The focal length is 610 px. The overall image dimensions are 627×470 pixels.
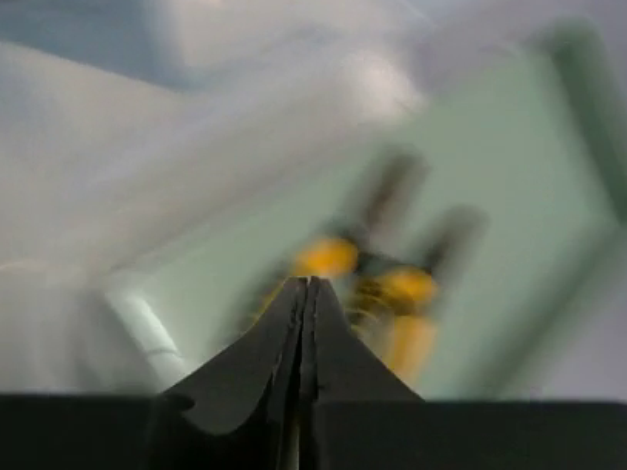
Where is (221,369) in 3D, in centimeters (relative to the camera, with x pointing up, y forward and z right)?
(-2.0, 8.9, -1.4)

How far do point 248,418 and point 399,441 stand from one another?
3.6 cm

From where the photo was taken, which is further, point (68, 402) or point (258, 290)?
point (258, 290)

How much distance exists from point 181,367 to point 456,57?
1.015 ft

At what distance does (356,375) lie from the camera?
3.38 inches

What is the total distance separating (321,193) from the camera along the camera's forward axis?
416mm

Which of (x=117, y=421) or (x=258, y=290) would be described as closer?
(x=117, y=421)

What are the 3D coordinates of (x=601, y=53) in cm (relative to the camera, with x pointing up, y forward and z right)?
(15.9, 51.3, 25.1)

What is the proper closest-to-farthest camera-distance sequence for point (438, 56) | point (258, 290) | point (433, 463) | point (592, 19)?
point (433, 463) → point (258, 290) → point (438, 56) → point (592, 19)

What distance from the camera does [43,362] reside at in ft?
1.408

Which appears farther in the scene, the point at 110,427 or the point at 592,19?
the point at 592,19

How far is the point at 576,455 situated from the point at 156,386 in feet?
1.166

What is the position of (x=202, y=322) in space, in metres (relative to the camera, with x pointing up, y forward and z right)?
(-0.053, 0.367, -0.067)

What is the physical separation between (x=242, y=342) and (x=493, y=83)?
461 mm

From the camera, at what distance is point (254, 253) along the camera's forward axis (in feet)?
1.280

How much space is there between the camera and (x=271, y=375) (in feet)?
0.284

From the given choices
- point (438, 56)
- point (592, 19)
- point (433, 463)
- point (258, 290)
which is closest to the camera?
point (433, 463)

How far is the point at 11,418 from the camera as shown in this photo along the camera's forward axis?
0.034 m

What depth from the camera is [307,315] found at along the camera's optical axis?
0.115 m

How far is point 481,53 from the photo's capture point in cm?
48.9

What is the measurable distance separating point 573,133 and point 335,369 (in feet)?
1.796

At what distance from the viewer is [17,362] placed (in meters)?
0.424

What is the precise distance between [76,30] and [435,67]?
0.833ft
